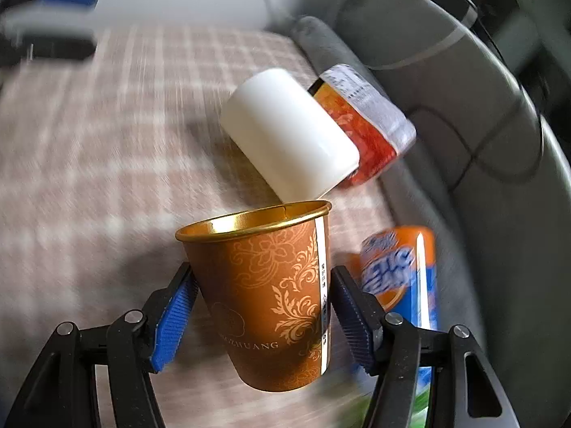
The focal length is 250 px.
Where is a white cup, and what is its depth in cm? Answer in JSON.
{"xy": [276, 123], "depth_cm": 14.3}
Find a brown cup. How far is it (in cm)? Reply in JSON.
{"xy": [260, 264], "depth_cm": 7.9}
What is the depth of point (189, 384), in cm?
11.4
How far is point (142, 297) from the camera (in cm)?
12.7
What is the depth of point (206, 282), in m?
0.09
